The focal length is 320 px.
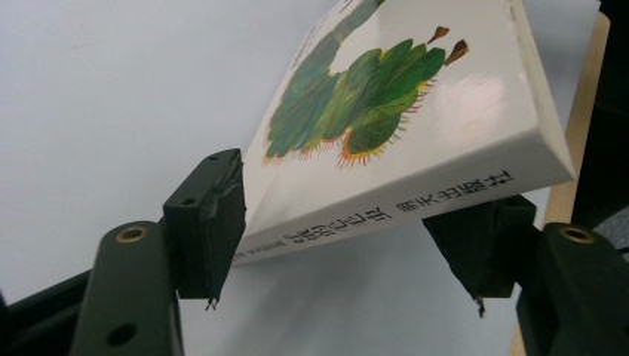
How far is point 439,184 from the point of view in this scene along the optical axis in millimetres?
67

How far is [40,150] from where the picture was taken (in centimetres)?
16.9

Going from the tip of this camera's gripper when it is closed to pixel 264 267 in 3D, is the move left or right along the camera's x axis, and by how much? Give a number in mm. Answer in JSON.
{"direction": "left", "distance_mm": 33}

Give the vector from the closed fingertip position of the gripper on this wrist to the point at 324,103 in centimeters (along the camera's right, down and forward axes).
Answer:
(-0.6, -3.3, 2.2)

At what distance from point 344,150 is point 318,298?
0.078m

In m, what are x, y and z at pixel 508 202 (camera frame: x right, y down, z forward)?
(0.043, 0.005, 0.071)

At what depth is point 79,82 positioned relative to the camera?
0.198m

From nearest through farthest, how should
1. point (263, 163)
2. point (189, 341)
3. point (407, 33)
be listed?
point (407, 33) < point (189, 341) < point (263, 163)

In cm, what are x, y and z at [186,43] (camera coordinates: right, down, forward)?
(-9.1, -9.6, 22.8)

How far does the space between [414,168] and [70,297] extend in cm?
7.7

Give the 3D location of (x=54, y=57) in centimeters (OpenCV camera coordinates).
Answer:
(-17.0, -7.9, 20.8)

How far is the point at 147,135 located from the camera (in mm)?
181

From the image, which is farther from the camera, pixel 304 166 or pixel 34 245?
pixel 34 245

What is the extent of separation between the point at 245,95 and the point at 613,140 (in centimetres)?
39.2

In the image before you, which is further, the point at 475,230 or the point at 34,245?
the point at 34,245

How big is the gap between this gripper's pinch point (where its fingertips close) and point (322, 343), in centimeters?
6.9

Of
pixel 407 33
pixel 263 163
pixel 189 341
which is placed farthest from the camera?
pixel 263 163

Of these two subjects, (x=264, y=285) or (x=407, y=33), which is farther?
(x=264, y=285)

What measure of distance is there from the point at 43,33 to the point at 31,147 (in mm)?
104

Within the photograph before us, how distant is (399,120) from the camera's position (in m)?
0.081

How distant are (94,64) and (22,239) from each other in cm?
12.1

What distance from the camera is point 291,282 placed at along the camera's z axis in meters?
0.144

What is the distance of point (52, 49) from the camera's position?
211 millimetres

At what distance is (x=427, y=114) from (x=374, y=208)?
29 millimetres

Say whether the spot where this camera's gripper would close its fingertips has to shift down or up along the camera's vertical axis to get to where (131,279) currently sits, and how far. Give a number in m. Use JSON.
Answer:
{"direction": "down", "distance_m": 0.017}

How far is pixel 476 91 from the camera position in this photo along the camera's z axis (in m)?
0.067

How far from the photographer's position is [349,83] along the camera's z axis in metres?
0.123
